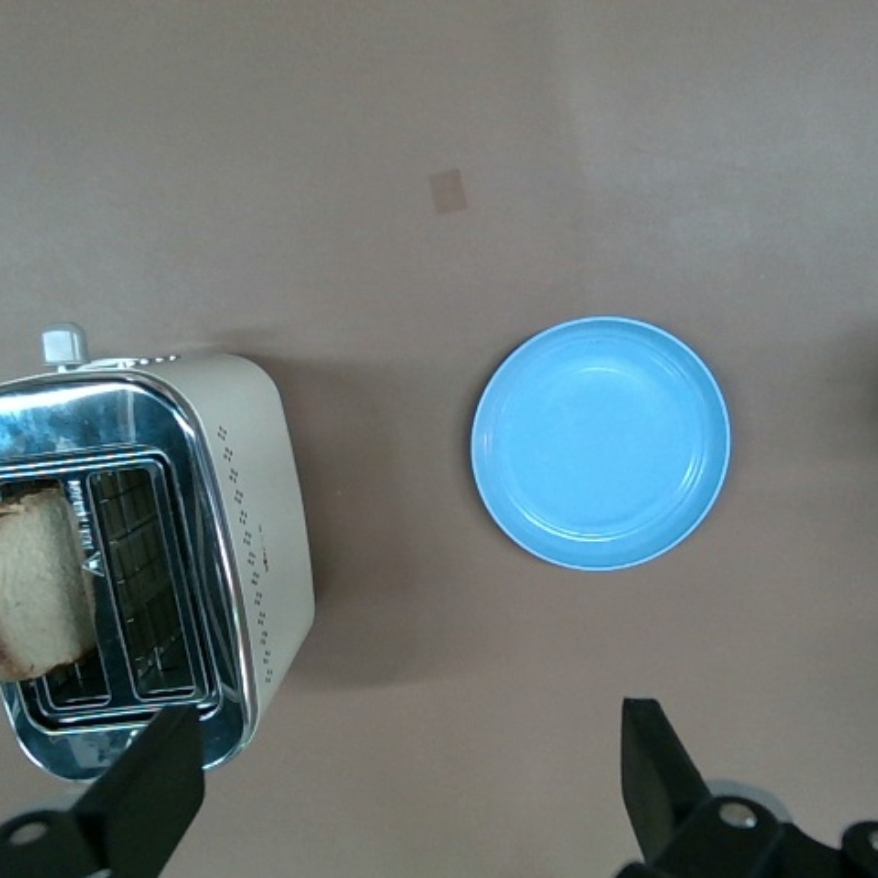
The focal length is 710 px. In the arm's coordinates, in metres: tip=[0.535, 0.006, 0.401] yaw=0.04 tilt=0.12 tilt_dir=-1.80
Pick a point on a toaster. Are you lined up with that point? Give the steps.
Toaster: pixel (165, 449)
Spot straight below the gripper: (464, 422)
Offset right in the image: about -0.157 m
Offset up in the image: about 0.018 m (as if seen from straight overhead; perspective puts the point's pixel below the landing spot)
Image right, in the arm's axes = (cos(yaw), sin(yaw)) = (cos(0.04), sin(0.04)) = (0.999, 0.040)
Image up, in the arm's axes = (-sin(yaw), cos(yaw)) = (-0.040, 0.999)
Move = offset right * image right + offset up * image up = -0.157 * (0.999, 0.040) + 0.018 * (-0.040, 0.999) = (-0.158, 0.012) m
New position = tip + move = (0.535, 0.006) + (-0.158, 0.012) = (0.377, 0.018) m
Length of the move = sqrt((-0.158)^2 + 0.012^2) = 0.158 m
Lined up (within 0.02 m)? 0.158 >= 0.02, so no
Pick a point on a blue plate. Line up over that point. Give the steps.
Blue plate: pixel (599, 430)
Spot straight below the gripper: (464, 422)
Offset right in the image: about 0.106 m
Offset up in the image: about -0.006 m
Image right, in the arm's axes = (cos(yaw), sin(yaw)) = (cos(0.04), sin(0.04)) = (0.999, 0.040)
Image up, in the arm's axes = (-sin(yaw), cos(yaw)) = (-0.040, 0.999)
Move = offset right * image right + offset up * image up = 0.106 * (0.999, 0.040) + (-0.006) * (-0.040, 0.999) = (0.106, -0.002) m
New position = tip + move = (0.535, 0.006) + (0.106, -0.002) = (0.641, 0.004) m
Length of the move = sqrt(0.106^2 + (-0.002)^2) = 0.106 m
Lined up before the move (within 0.02 m)? 0.106 >= 0.02, so no
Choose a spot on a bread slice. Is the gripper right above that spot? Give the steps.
Bread slice: pixel (22, 589)
Spot straight below the gripper: (464, 422)
Offset right in the image: about -0.233 m
Offset up in the image: about -0.054 m
Image right, in the arm's axes = (cos(yaw), sin(yaw)) = (cos(0.04), sin(0.04)) = (0.999, 0.040)
Image up, in the arm's axes = (-sin(yaw), cos(yaw)) = (-0.040, 0.999)
Move = offset right * image right + offset up * image up = -0.233 * (0.999, 0.040) + (-0.054) * (-0.040, 0.999) = (-0.231, -0.063) m
New position = tip + move = (0.535, 0.006) + (-0.231, -0.063) = (0.304, -0.057) m
Length of the move = sqrt((-0.231)^2 + (-0.063)^2) = 0.239 m
Lined up (within 0.02 m)? 0.239 >= 0.02, so no
